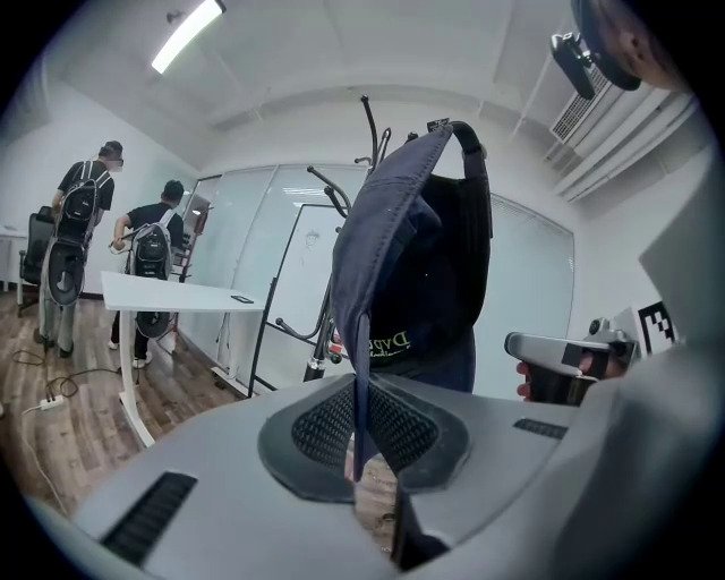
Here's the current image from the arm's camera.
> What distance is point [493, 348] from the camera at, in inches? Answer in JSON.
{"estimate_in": 41.9}
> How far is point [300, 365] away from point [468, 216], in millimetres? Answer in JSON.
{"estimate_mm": 1491}
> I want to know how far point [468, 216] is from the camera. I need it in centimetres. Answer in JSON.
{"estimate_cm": 13.3}
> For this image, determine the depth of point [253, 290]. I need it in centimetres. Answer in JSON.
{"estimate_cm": 145.4}
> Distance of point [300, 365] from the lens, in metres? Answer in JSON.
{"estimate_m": 1.308}
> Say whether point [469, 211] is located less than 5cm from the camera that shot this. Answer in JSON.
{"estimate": false}
